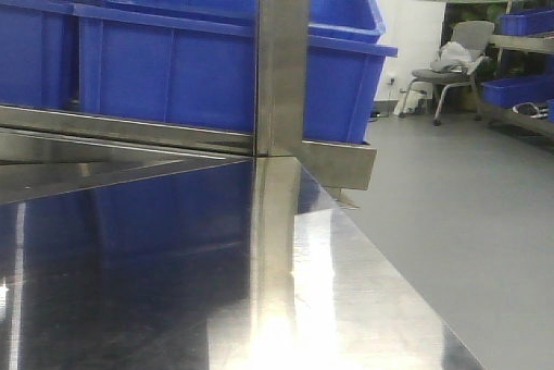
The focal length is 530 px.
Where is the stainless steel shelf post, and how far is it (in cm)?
(282, 26), 70.6 cm
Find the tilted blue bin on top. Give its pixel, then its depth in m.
(360, 21), 0.872 m
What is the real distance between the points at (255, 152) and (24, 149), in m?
0.33
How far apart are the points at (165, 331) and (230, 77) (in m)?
0.56
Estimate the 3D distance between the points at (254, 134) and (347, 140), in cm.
16.1
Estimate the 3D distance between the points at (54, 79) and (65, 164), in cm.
20.6
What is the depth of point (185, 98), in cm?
81.4
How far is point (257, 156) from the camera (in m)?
0.78
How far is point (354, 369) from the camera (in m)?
0.31
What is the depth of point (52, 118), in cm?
78.1
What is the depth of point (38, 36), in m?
0.85
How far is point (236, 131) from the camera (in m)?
0.82
